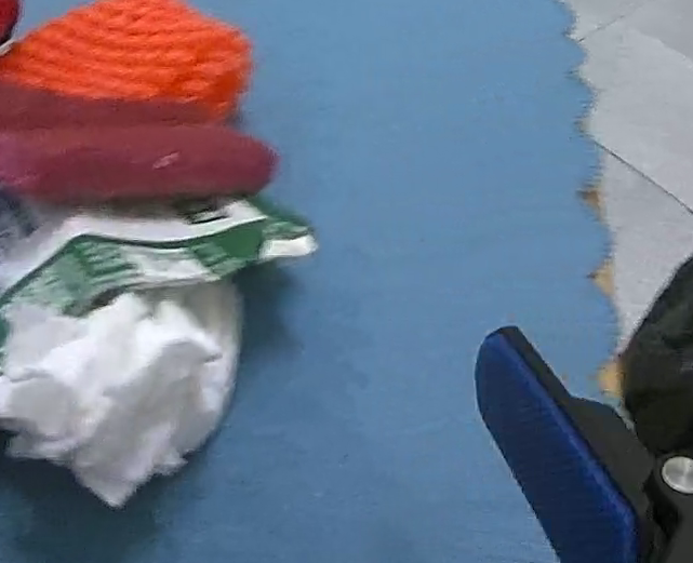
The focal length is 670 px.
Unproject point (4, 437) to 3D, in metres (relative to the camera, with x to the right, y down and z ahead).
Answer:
(-0.087, 0.045, 0.156)

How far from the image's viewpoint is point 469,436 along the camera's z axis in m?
0.171

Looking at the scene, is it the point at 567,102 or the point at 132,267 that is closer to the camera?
the point at 132,267

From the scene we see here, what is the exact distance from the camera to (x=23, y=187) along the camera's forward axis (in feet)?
0.451

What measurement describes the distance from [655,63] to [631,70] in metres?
0.087

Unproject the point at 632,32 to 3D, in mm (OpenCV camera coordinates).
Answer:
(670, -515, 1327)

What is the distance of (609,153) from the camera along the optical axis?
105.6 centimetres

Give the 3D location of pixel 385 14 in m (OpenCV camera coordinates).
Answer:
(0.022, -0.125, 0.299)

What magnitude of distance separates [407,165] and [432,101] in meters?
0.040

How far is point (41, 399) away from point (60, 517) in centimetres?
5.7

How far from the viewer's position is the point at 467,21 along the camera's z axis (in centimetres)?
29.9

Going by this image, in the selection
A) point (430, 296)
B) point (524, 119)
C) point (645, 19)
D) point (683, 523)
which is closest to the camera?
point (683, 523)

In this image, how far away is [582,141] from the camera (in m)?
0.246

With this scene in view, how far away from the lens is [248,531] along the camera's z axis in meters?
0.152

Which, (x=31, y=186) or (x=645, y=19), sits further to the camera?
(x=645, y=19)

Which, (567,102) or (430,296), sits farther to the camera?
(567,102)

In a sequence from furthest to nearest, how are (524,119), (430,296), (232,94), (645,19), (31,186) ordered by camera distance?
(645,19) > (524,119) > (232,94) > (430,296) > (31,186)

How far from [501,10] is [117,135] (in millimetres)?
226

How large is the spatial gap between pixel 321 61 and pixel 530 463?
0.213 metres

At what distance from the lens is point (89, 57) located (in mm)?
208

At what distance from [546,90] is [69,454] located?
235mm

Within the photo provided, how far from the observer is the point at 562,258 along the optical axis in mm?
210

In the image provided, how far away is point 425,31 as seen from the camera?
29.0cm
